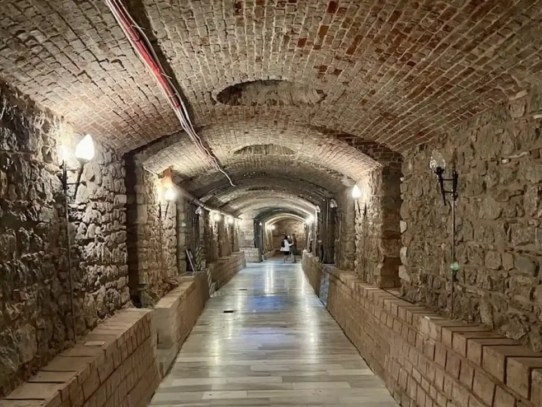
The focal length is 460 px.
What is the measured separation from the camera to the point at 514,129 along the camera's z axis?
2835 mm

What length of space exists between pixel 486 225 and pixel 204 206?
8.53m

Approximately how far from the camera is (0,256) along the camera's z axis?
7.67ft

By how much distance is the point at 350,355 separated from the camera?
591cm

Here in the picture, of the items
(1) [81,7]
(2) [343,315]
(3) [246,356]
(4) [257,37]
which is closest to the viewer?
(1) [81,7]

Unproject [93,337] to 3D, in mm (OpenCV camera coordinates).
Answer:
(-1309, 991, 3426)

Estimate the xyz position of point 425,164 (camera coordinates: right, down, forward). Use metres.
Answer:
(1.47, -0.37, 4.41)

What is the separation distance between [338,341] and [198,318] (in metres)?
2.79

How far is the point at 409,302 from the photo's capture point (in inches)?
183

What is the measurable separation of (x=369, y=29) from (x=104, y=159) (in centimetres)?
273

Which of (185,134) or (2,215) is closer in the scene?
(2,215)

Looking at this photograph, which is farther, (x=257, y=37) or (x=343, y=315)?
(x=343, y=315)

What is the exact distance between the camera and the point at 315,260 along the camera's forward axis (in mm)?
12054

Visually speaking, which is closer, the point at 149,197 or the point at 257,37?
the point at 257,37

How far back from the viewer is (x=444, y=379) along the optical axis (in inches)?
129

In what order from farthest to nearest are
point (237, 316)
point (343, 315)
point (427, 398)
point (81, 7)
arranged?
1. point (237, 316)
2. point (343, 315)
3. point (427, 398)
4. point (81, 7)

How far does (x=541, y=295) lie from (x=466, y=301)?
0.97 meters

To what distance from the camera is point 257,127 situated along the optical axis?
5.35 meters

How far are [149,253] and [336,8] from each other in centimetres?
384

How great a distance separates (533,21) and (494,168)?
1.19m

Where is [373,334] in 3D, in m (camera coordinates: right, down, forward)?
(1.17, 1.49, 5.27)

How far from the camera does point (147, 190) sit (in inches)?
218

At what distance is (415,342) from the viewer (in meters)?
3.91
